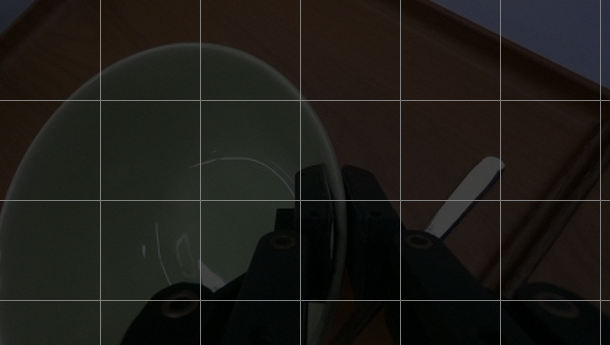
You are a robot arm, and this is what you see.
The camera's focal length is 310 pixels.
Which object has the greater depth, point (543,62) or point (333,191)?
point (543,62)
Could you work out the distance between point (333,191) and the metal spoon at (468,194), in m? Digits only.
0.083
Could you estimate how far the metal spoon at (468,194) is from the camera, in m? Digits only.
0.136
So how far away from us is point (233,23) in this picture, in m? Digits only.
0.195
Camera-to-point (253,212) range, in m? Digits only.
0.143
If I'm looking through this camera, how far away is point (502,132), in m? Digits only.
0.140
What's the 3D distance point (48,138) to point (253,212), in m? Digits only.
0.079
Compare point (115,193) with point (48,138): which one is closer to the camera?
point (48,138)
